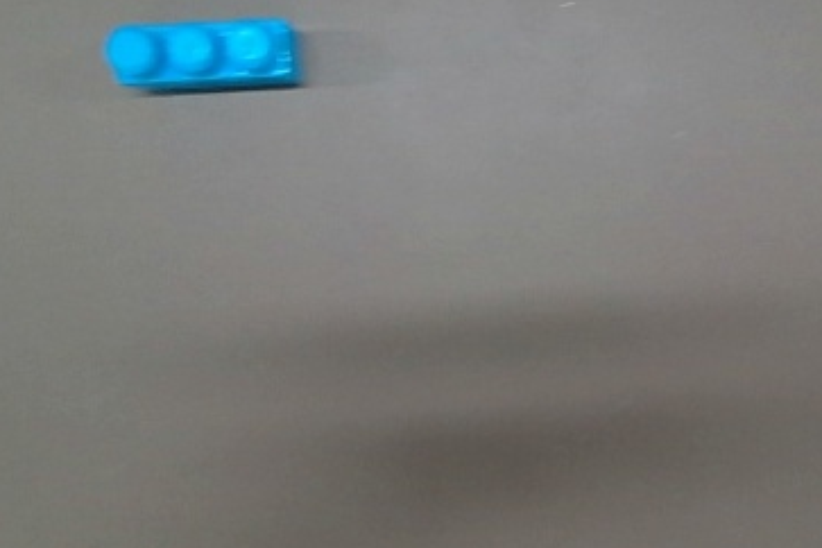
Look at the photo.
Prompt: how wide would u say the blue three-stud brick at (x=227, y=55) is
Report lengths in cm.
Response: 3.7 cm

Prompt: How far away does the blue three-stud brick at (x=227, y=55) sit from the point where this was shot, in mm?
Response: 479 mm

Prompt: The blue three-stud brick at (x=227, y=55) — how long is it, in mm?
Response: 100 mm

